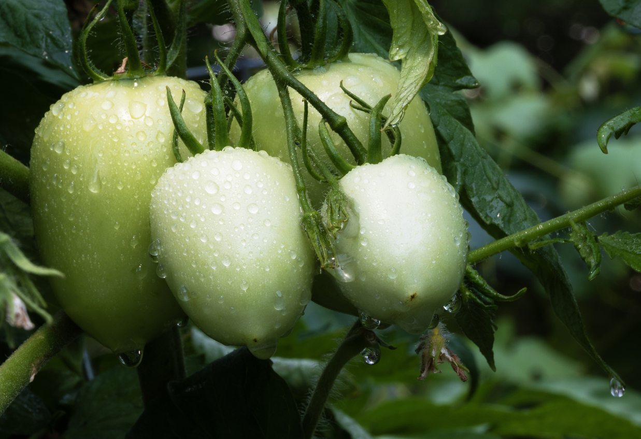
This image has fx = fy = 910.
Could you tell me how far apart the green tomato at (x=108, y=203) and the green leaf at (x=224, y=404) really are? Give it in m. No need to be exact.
0.08

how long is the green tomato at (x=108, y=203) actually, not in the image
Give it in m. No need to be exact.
0.07

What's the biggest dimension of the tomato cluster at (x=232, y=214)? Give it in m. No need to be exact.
0.11

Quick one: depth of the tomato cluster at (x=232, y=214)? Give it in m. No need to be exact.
0.22

